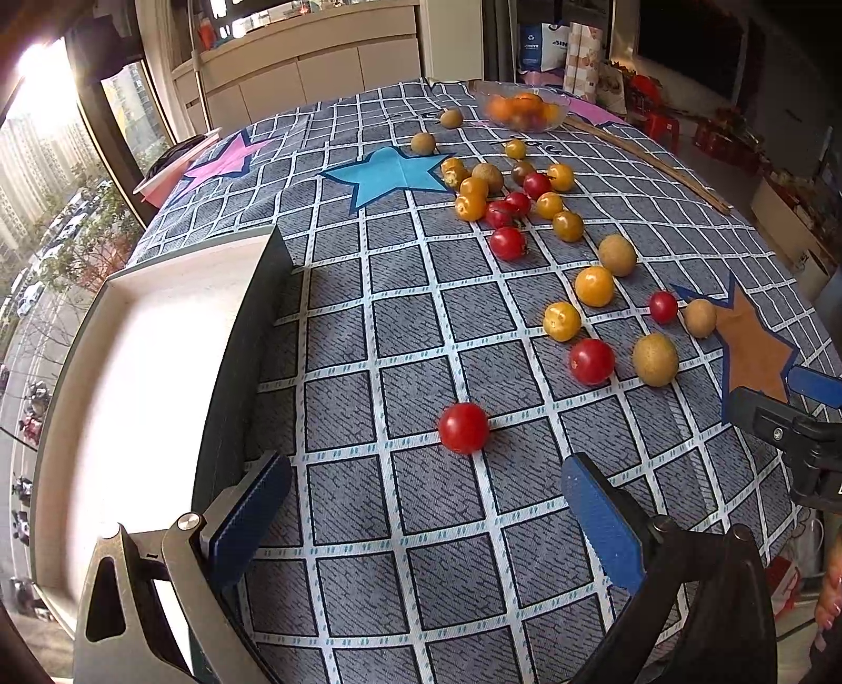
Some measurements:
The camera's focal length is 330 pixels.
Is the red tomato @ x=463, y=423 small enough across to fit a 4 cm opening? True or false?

True.

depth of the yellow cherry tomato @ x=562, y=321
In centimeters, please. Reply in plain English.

Looking through the camera, the yellow cherry tomato @ x=562, y=321 is about 15.0 cm away.

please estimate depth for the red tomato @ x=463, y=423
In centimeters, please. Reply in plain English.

The depth of the red tomato @ x=463, y=423 is 12.5 cm.

